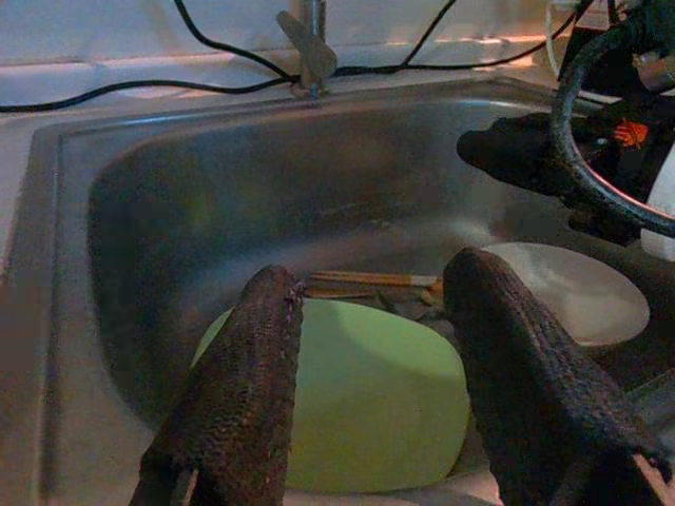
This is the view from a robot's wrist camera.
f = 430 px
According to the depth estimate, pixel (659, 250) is 7 inches from the camera.
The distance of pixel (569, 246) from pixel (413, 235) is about 7 inches.
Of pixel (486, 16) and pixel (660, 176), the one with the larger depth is pixel (486, 16).
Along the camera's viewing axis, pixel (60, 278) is 8 inches out.
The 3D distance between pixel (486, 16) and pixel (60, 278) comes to 24 inches.
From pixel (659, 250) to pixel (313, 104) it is 14 inches.
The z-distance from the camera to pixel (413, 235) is 22 inches.
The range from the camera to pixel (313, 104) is 17 inches.
